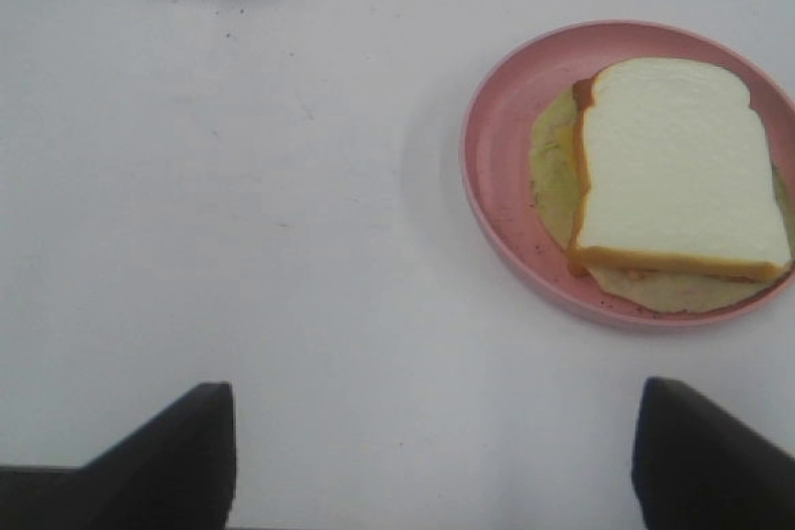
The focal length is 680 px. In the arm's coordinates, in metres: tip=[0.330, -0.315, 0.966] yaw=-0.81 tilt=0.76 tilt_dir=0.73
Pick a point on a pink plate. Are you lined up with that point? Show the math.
Pink plate: at (498, 157)
Where the gripper would land if it went straight down: (413, 497)
Gap right in the image ≈ 0.050 m
Gap up in the image ≈ 0.194 m
Image right, in the arm's axes = (cos(yaw), sin(yaw)) = (cos(-0.81), sin(-0.81)) = (0.689, -0.724)
Image up, in the arm's axes = (-sin(yaw), cos(yaw)) = (0.724, 0.689)
Move = gap right * image right + gap up * image up = 0.050 * (0.689, -0.724) + 0.194 * (0.724, 0.689) = (0.175, 0.097) m
New position = tip + move = (0.330, -0.315) + (0.175, 0.097) = (0.505, -0.218) m
Length of the move = sqrt(0.175^2 + 0.097^2) = 0.200 m
Lined up (within 0.02 m)? 0.200 >= 0.02, so no
